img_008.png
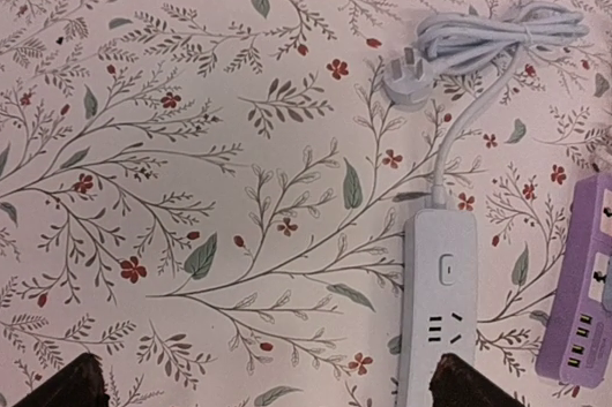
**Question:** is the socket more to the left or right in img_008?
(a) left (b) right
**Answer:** (b)

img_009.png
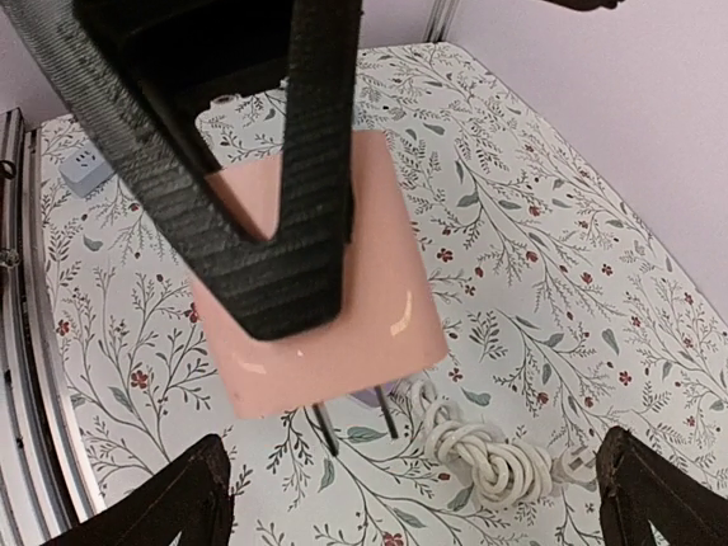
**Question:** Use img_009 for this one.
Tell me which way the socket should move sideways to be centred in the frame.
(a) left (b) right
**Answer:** (b)

